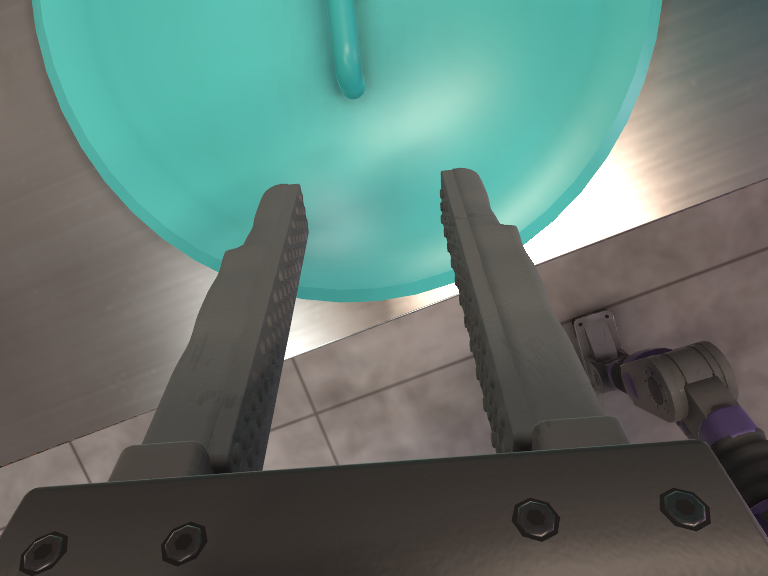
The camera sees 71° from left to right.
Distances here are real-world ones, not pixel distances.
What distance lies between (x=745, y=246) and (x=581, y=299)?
1.181 feet

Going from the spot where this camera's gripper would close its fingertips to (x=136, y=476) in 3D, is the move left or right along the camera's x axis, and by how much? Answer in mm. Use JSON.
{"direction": "left", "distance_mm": 30}

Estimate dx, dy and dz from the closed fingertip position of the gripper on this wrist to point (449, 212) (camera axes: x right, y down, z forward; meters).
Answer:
(0.021, 0.006, -0.022)

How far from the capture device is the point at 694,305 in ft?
3.863

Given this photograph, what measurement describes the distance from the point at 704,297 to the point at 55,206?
48.65 inches

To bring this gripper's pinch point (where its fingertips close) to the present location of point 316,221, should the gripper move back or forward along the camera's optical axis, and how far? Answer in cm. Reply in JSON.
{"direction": "forward", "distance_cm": 11.5}

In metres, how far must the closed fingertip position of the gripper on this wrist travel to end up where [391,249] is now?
0.123

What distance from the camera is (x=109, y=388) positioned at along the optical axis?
1.072ft

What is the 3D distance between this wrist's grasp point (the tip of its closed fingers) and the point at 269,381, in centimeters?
7.8

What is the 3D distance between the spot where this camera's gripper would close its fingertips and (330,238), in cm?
12.2

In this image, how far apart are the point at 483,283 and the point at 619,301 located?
3.860ft

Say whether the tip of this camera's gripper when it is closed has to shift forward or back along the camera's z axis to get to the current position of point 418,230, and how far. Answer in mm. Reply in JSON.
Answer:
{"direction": "forward", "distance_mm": 119}

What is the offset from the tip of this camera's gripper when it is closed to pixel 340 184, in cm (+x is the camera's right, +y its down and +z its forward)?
(-1.9, -2.6, 11.1)

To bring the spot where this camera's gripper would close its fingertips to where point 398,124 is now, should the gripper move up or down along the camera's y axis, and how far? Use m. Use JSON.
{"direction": "up", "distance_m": 0.055}

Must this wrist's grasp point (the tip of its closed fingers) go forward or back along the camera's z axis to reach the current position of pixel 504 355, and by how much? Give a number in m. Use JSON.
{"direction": "back", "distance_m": 0.074}

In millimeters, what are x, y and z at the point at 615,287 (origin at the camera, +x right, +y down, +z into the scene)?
(501, -1, 1175)

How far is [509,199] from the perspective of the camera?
0.930 ft

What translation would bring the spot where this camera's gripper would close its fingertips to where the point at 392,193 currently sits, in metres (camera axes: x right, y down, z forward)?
(0.008, -0.022, 0.111)

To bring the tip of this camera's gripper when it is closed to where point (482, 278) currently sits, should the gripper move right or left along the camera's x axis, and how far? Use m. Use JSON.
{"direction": "right", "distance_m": 0.024}

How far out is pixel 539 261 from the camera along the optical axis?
311 millimetres
